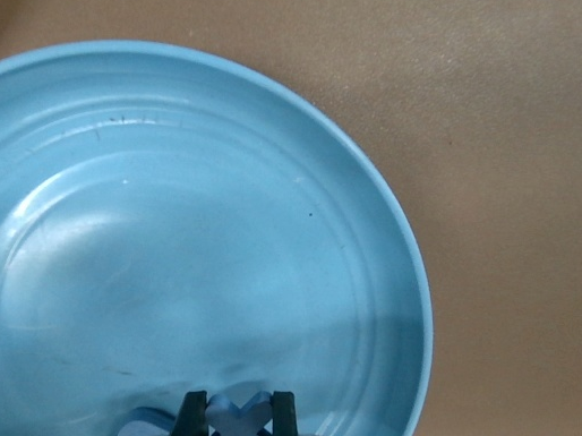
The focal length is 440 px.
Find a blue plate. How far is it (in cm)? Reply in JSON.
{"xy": [140, 227], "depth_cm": 15.8}
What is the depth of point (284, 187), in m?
0.153
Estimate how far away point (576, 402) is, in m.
0.188
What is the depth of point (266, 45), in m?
0.152
